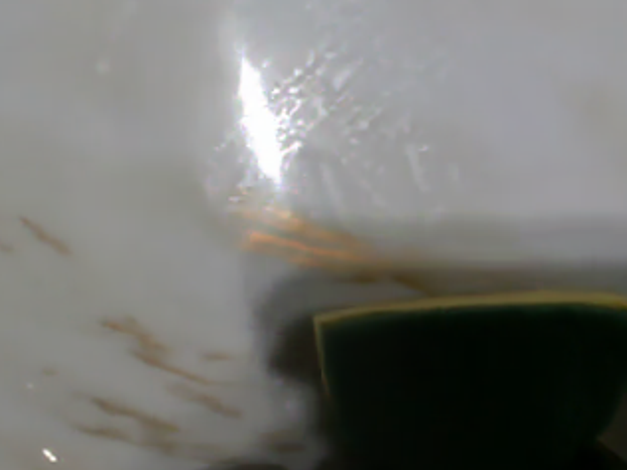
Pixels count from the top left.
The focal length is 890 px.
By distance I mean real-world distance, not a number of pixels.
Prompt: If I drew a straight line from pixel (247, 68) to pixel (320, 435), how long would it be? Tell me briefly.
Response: About 8.8 cm.

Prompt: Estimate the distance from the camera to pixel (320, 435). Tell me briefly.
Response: About 21.1 cm from the camera.

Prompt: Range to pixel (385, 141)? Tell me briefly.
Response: 21.0 cm from the camera.

